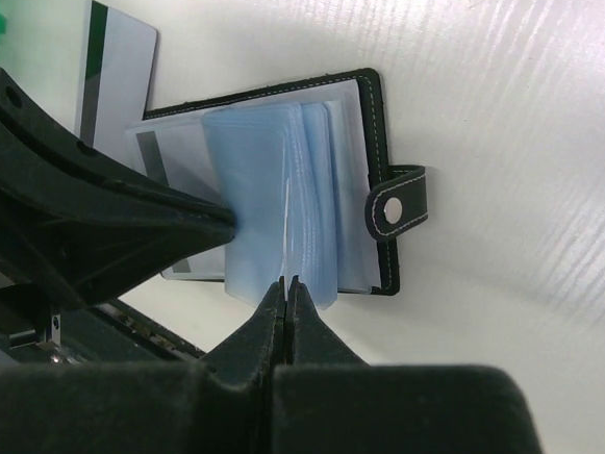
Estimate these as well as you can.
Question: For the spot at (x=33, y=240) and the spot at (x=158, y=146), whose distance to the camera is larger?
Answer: The spot at (x=158, y=146).

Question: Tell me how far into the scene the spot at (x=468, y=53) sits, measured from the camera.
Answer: Approximately 15.5cm.

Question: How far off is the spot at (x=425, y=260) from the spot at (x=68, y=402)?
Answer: Approximately 17.4cm.

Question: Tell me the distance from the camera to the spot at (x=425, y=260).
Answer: Approximately 18.9cm.

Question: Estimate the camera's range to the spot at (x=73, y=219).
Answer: Approximately 15.0cm.

